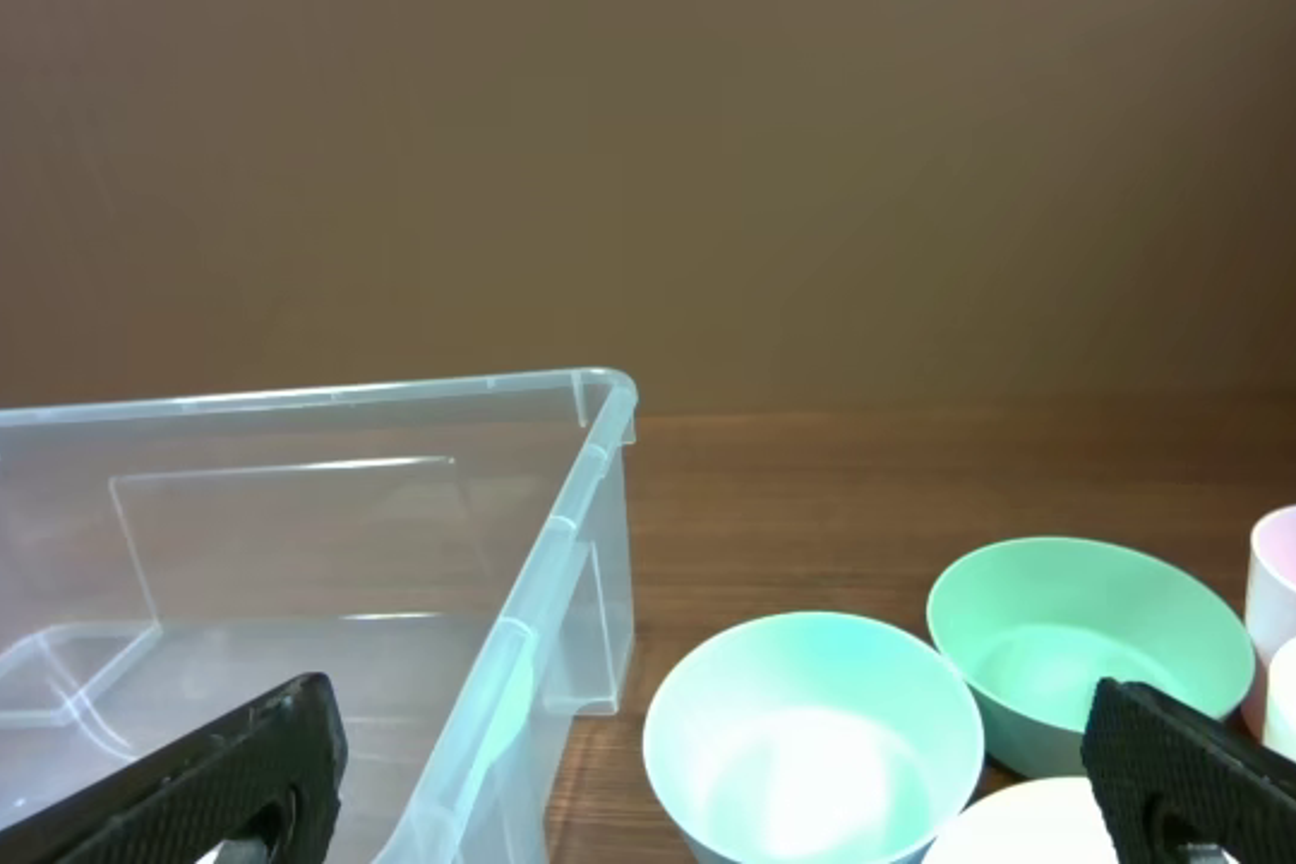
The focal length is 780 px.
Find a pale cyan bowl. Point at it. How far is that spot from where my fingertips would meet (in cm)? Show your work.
Where the fingertips would meet: pixel (733, 715), depth ≈ 9.5 cm
Pale cyan bowl: pixel (814, 730), depth ≈ 32.5 cm
Ahead = object depth - fingertip depth = 32.5 - 9.5 = 23.0 cm
Right of the fingertips ≈ 3.4 cm
Down from the fingertips ≈ 9.1 cm
Total distance = √(ahead² + right² + down²) = √(23.0² + 3.4² + 9.1²) = 25.0 cm
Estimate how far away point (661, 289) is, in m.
0.599
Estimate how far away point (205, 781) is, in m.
0.069
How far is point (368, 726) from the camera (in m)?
0.351
